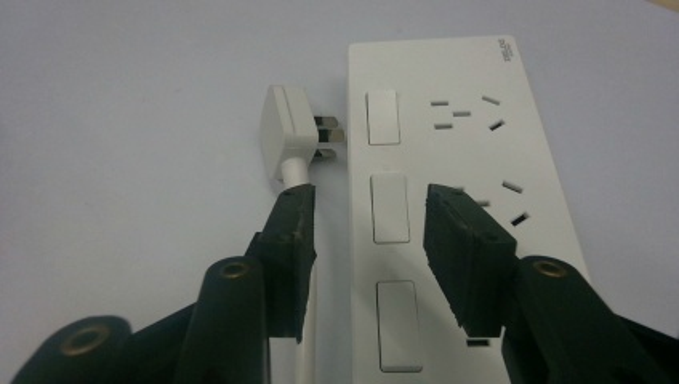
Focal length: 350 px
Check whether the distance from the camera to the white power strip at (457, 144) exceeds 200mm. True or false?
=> False
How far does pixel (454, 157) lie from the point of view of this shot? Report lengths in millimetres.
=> 146
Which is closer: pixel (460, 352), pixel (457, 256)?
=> pixel (457, 256)
